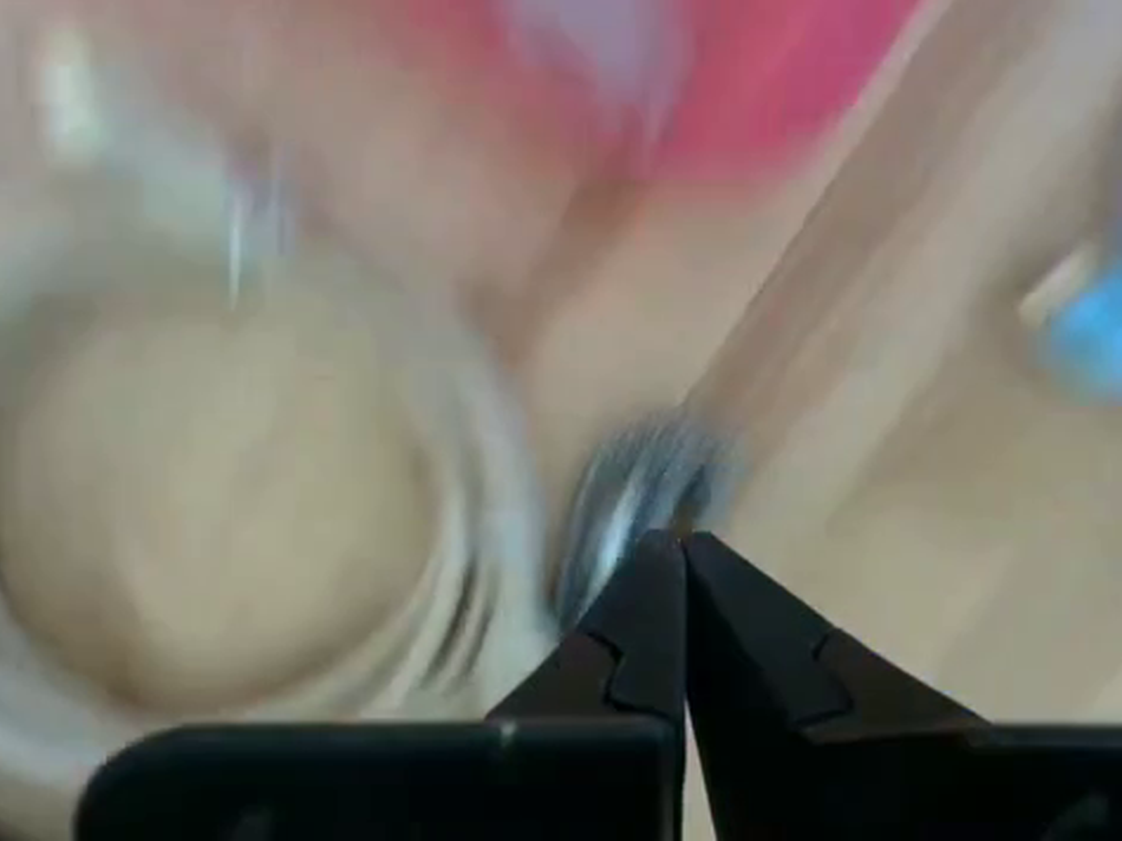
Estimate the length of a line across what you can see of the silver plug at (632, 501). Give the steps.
Physical span ≈ 5.1 cm
Opposite edges: (554, 561), (719, 435)
Span in the image = √((719 - 554)² + (561 - 435)²) = 208 px
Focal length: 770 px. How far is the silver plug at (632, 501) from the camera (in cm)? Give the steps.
Depth = focal length · physical span / span in the image = 770 · 5.1 / 208 = 18.9 cm
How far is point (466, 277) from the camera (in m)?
0.179
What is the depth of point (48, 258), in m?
0.170
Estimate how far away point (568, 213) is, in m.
0.179
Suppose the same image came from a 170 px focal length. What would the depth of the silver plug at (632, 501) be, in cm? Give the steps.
Depth = focal length · physical span / span in the image = 170 · 5.1 / 208 = 4.2 cm
